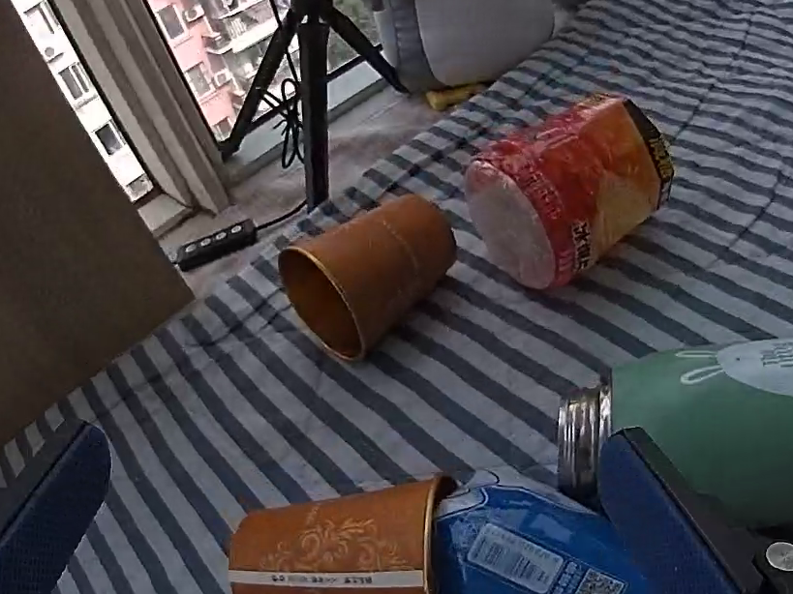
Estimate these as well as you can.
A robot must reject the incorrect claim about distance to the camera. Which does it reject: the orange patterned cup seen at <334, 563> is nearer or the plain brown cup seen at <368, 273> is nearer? the plain brown cup is nearer
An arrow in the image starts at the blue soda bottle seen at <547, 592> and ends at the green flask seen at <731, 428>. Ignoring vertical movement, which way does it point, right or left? right
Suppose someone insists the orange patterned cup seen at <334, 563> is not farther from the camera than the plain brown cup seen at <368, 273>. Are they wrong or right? right
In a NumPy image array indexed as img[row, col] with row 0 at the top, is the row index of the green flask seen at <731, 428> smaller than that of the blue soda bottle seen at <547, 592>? yes
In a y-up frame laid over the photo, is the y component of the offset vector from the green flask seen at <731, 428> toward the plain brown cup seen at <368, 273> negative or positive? positive
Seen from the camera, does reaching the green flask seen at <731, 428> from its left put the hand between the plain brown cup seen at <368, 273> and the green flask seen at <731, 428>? yes
